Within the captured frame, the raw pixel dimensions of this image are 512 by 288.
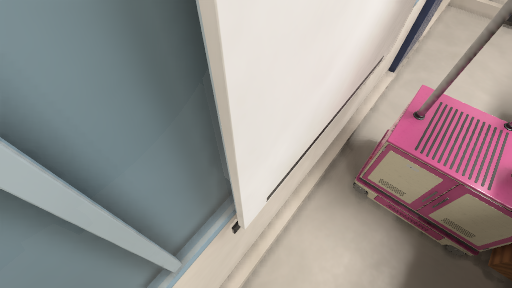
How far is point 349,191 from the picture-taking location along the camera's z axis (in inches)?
71.86

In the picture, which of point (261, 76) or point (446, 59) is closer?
point (261, 76)

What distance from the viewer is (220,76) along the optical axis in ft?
0.870

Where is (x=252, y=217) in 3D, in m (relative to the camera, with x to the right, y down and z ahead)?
(-0.010, 0.210, 0.737)

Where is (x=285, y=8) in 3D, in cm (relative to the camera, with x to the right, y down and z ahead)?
(3.2, -14.8, 28.1)

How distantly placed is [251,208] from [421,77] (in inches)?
99.59

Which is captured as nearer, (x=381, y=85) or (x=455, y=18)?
(x=381, y=85)

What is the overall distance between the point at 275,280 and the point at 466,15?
3.643m

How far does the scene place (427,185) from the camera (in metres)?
1.346

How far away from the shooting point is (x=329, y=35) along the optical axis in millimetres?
436

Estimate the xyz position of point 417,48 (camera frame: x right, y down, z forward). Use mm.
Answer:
(1691, -1000, 2699)

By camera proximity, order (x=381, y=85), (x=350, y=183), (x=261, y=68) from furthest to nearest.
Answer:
(x=381, y=85) > (x=350, y=183) > (x=261, y=68)

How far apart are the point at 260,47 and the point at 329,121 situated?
2.196 ft

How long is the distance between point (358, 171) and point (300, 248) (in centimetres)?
72.3

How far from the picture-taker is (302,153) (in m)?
0.821

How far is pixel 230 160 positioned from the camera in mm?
419

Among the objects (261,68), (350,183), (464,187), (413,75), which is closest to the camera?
(261,68)

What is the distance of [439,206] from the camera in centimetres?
139.2

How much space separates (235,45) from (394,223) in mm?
1839

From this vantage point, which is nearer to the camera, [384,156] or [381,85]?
[384,156]

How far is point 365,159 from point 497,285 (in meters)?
1.023

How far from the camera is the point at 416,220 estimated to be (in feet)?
5.191

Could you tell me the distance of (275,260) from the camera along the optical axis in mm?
1578
